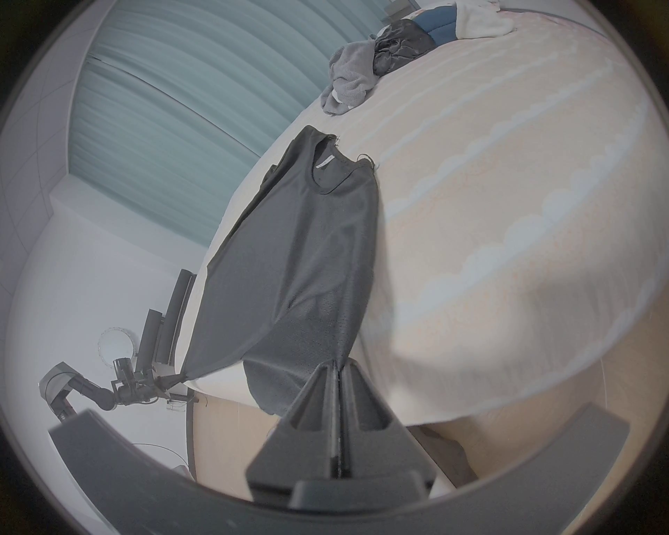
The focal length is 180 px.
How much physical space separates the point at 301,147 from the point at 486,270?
410 mm

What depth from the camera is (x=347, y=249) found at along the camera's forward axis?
0.143 meters

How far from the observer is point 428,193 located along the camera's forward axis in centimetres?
11.8

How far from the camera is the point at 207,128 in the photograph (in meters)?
1.145

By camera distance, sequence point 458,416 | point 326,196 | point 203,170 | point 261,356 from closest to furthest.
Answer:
point 458,416
point 261,356
point 326,196
point 203,170

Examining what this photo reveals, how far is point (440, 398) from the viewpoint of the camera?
0.072m

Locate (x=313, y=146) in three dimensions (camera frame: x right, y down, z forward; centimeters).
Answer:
(-3.7, -22.1, 29.3)

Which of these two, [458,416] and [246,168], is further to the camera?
[246,168]

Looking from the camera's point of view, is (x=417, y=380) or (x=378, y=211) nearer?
(x=417, y=380)

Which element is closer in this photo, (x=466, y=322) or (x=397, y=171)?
(x=466, y=322)

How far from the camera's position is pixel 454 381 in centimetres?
7.1

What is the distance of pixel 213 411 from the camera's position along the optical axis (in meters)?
1.106

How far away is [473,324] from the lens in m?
0.072

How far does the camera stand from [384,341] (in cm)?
10.0

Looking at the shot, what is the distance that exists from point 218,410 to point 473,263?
70.70 inches

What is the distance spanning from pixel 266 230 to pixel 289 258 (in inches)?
5.38

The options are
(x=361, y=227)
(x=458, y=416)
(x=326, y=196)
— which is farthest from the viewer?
(x=326, y=196)

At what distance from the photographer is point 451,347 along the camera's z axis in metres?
0.076

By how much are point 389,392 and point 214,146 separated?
2049mm

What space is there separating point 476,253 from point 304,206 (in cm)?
18.8

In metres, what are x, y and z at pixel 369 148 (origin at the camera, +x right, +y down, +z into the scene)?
(0.045, -0.147, 0.198)

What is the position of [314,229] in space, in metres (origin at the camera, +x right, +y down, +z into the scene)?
(-0.021, -0.041, 0.191)

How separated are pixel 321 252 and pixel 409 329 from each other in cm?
10.0
